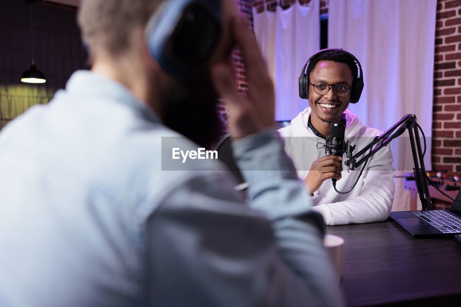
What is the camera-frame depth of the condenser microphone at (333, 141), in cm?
130.4
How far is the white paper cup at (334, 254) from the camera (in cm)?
66.0
